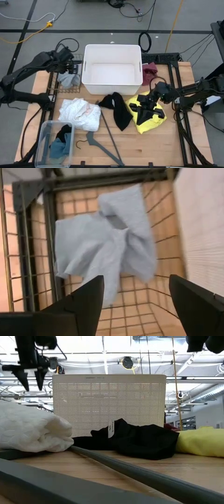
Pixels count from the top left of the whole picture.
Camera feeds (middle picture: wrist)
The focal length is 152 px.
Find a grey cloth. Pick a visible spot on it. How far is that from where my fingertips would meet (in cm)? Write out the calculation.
Where the fingertips would meet: pixel (135, 280), depth ≈ 11.0 cm
Grey cloth: pixel (106, 242), depth ≈ 28.7 cm
Ahead = object depth - fingertip depth = 28.7 - 11.0 = 17.7 cm
Right of the fingertips ≈ -3.9 cm
Down from the fingertips ≈ -4.0 cm
Straight-line distance = √(ahead² + right² + down²) = √(17.7² + (-3.9)² + (-4.0)²) = 18.6 cm
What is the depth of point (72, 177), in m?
0.311
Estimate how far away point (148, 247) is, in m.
0.282
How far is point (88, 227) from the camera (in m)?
0.292
